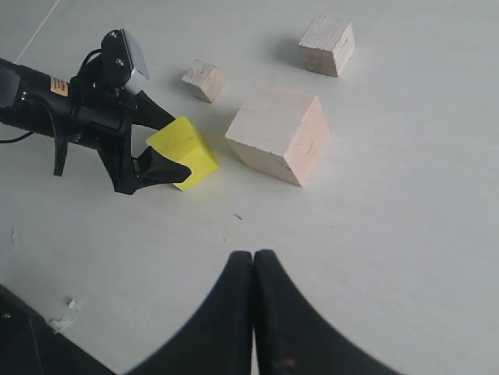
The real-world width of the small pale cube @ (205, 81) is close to 2.1 in.
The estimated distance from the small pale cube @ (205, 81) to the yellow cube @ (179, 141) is 4.4 in.
